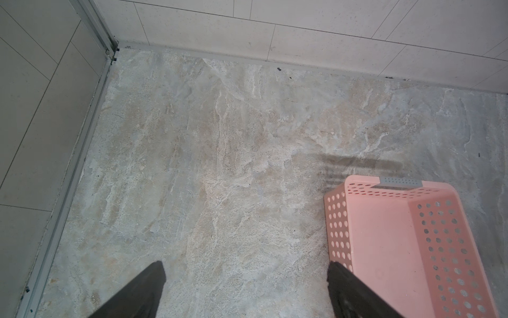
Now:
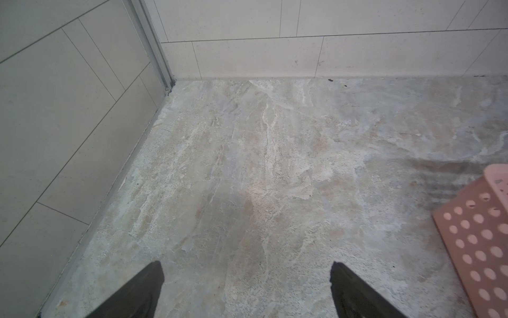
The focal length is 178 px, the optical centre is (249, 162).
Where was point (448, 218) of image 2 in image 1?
[329, 201]
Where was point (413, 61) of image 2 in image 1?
[347, 60]
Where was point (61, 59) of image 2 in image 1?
out of view
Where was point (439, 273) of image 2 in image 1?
[318, 232]
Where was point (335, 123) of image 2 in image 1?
[276, 118]
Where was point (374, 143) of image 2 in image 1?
[301, 140]
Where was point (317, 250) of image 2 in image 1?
[250, 224]
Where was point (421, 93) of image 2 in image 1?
[345, 93]
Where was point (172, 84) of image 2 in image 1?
[114, 48]
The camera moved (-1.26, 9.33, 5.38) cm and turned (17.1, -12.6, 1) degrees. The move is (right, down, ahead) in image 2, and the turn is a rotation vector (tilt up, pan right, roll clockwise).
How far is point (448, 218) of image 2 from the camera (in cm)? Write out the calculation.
Match in image 1: (329, 201)
Lens distortion: small
Corrected for the turn = (329, 201) rotated by (-17.1, 12.6, -1) degrees = (399, 272)
Shift in y = 272 - 218 = 54 px
Pixels from centre = 272 - 162 = 110 px
Depth = (focal length * move down - pixels from centre * move ahead) / shift = (178 * 9.33 - 110 * 5.38) / 54 = (1660.74 - 591.8) / 54 = 1068.94 / 54 = 19.8 cm
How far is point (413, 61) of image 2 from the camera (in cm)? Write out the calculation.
Match in image 1: (347, 60)
Lens distortion: small, but non-square pixels can throw off triangulation
Depth by eye ~ 39.3 cm
